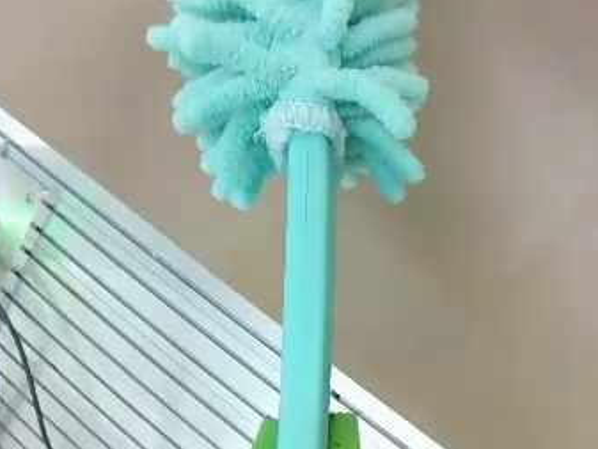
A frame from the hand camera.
Operator: What's the range from the camera to point (34, 380)? A rough figure will do.
Robot: 0.69 metres
Operator: Where in the image do you see the duster, and how far from the camera (in metres)? Write NOT_FOUND for anything that's not in the picture.
Robot: (295, 22), 0.13 metres
